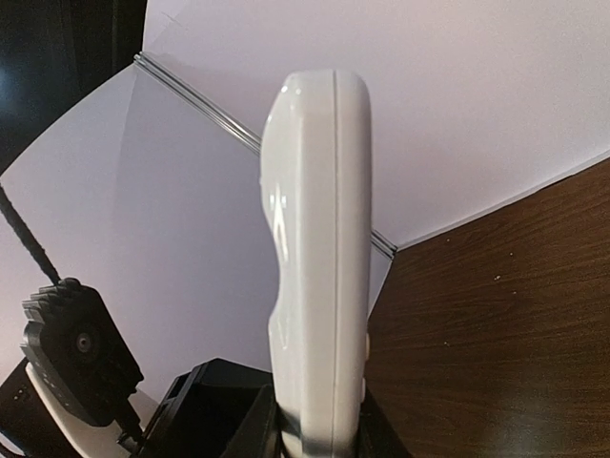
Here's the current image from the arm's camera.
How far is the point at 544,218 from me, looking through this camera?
45.4 cm
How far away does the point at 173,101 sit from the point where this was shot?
79.5 cm
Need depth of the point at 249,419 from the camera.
7.1 cm
